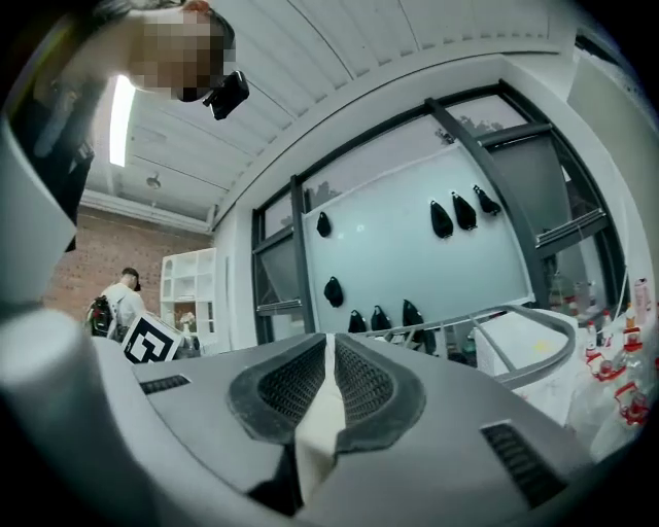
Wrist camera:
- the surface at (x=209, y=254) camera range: 68.1in
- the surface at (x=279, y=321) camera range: 72.6in
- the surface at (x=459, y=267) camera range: 32.1in
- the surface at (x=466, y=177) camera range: 32.3in
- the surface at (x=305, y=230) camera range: 63.3in
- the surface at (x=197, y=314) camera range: 60.8in
